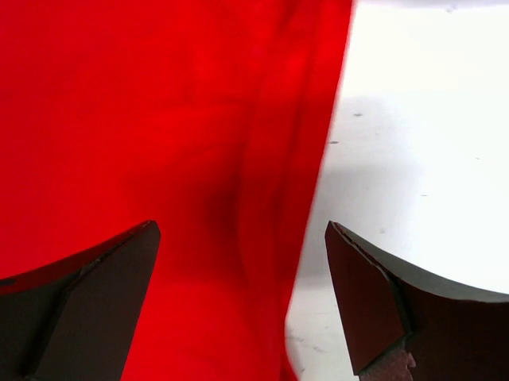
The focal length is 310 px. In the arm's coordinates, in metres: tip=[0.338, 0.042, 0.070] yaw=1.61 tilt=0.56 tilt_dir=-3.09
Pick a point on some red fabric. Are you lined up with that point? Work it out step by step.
Red fabric: at (179, 114)
Spot straight below the gripper: (245, 192)
Error right in the picture ≈ -0.040 m
Error up in the picture ≈ 0.050 m
Picture right, in the arm's axes = (cos(yaw), sin(yaw)) = (cos(1.61), sin(1.61)) = (-0.039, 0.999)
Picture up, in the arm's axes = (-sin(yaw), cos(yaw)) = (-0.999, -0.039)
Move = error right * picture right + error up * picture up = -0.040 * (-0.039, 0.999) + 0.050 * (-0.999, -0.039) = (-0.048, -0.042) m
Target = tip + move = (0.338, 0.042) + (-0.048, -0.042) = (0.290, 0.000) m
Length of the move = sqrt((-0.048)^2 + (-0.042)^2) = 0.064 m
Lined up (within 0.02 m)? 0.064 >= 0.02, so no
